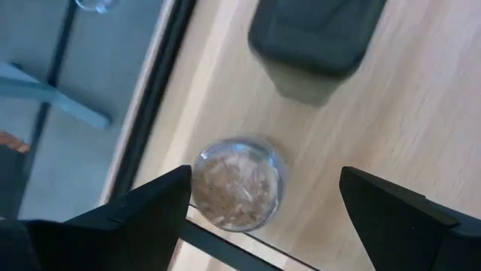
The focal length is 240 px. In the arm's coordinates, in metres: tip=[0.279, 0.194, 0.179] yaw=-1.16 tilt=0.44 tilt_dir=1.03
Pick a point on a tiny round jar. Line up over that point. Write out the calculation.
Tiny round jar: pixel (240, 183)
Where the gripper would land: (265, 180)
Gap right in the image: about -0.008 m
Gap up in the image: about 0.000 m
Image right, in the arm's axes = (cos(yaw), sin(yaw)) = (cos(-1.16), sin(-1.16)) = (0.399, -0.917)
Image up, in the arm's axes = (-sin(yaw), cos(yaw)) = (0.917, 0.399)
Move = gap right * image right + gap up * image up = -0.008 * (0.399, -0.917) + 0.000 * (0.917, 0.399) = (-0.003, 0.007) m
Target = tip + move = (0.279, 0.194) + (-0.003, 0.007) = (0.276, 0.201) m
Distance to move = sqrt((-0.003)^2 + 0.007^2) = 0.008 m
Lined up to begin with (within 0.02 m)? 0.008 < 0.02, so yes
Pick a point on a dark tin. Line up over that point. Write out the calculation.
Dark tin: pixel (316, 38)
Where the gripper would land: (265, 180)
Gap right in the image: about 0.021 m
Gap up in the image: about 0.044 m
Image right, in the arm's axes = (cos(yaw), sin(yaw)) = (cos(-1.16), sin(-1.16)) = (0.399, -0.917)
Image up, in the arm's axes = (-sin(yaw), cos(yaw)) = (0.917, 0.399)
Move = gap right * image right + gap up * image up = 0.021 * (0.399, -0.917) + 0.044 * (0.917, 0.399) = (0.049, -0.002) m
Target = tip + move = (0.279, 0.194) + (0.049, -0.002) = (0.328, 0.192) m
Distance to move = sqrt(0.049^2 + (-0.002)^2) = 0.049 m
Lined up to begin with (within 0.02 m)? 0.049 >= 0.02, so no
